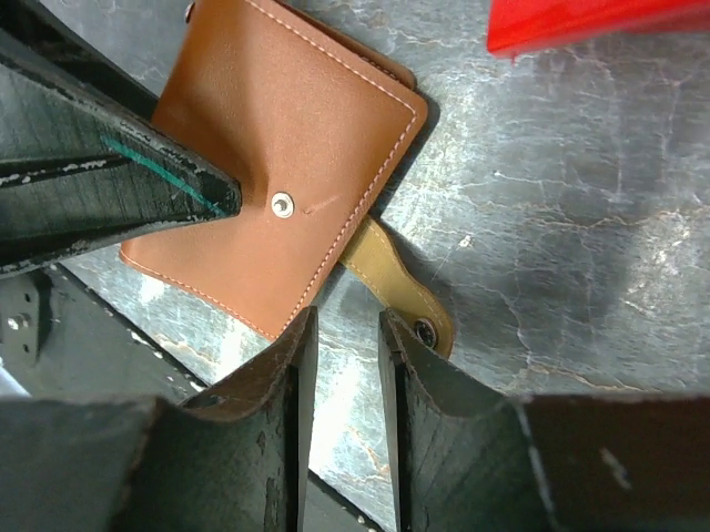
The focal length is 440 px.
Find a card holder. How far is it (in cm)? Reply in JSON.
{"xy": [306, 115], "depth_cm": 13.4}
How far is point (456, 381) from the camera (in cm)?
8.6
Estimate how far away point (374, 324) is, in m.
0.16
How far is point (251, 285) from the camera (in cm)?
15.9
